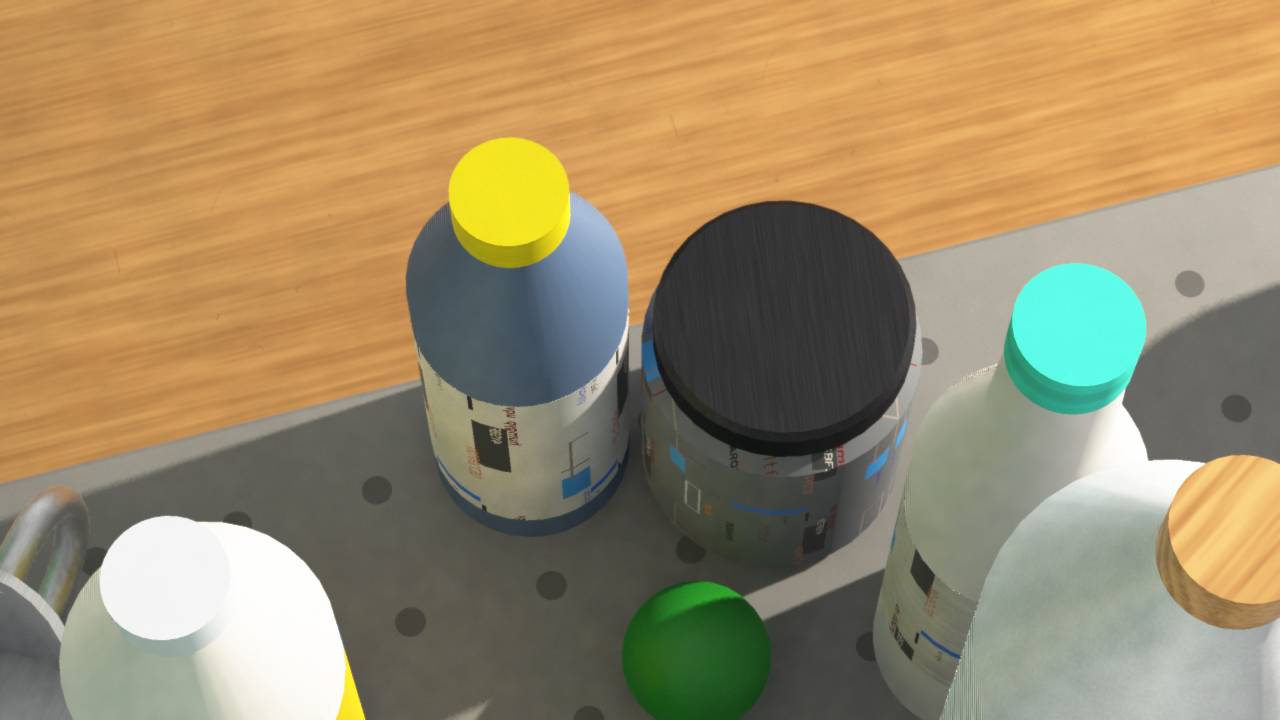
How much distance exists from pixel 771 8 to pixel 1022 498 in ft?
3.79

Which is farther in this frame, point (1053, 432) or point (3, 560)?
point (3, 560)

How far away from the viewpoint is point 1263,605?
0.58m

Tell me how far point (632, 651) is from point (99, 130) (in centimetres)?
104.5

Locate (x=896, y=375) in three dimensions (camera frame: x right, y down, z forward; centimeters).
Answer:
(6.9, 0.4, 82.0)

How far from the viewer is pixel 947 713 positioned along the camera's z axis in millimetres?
714

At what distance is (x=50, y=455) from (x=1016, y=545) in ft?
3.84

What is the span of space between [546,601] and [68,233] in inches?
38.04

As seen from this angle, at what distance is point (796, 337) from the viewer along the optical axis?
82.4 cm

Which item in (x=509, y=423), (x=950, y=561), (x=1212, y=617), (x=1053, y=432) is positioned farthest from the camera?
(x=509, y=423)

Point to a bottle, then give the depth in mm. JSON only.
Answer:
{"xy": [522, 343], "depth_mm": 788}

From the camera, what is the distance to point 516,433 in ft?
2.73

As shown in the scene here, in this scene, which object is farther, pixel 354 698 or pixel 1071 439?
pixel 354 698

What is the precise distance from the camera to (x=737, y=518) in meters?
0.87

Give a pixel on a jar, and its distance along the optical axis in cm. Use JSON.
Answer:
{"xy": [777, 382], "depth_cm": 81.9}

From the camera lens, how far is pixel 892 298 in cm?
82.8

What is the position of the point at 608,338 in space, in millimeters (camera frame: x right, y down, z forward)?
(-8, -6, 803)

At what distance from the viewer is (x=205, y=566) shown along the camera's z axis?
703mm

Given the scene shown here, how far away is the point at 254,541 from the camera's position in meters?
0.76
